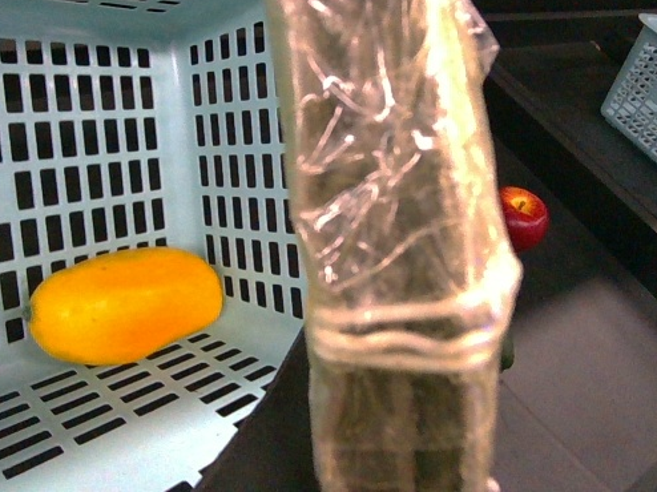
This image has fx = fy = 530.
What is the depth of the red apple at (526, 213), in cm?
70.1
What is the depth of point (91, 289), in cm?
30.0
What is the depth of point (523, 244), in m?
0.70
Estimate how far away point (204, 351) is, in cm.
31.5
